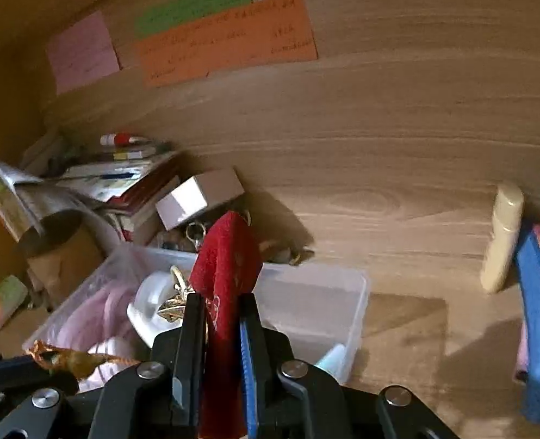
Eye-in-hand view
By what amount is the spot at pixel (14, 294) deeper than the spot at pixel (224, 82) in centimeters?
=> 5.5cm.
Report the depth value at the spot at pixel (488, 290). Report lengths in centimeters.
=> 27.6cm.
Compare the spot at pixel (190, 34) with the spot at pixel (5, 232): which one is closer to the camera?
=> The spot at pixel (190, 34).
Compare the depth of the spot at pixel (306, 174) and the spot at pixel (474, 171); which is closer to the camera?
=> The spot at pixel (474, 171).
